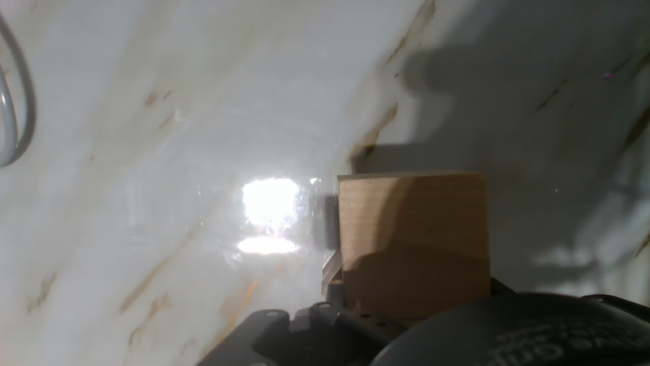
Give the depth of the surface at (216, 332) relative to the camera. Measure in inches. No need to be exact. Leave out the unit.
12
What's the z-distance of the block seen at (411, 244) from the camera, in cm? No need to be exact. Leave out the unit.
19
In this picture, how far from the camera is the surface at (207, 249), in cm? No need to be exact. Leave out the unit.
31
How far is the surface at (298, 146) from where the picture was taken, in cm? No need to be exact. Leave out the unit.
30
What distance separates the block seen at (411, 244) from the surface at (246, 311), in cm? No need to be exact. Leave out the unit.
16
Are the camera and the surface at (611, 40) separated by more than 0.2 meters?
Yes
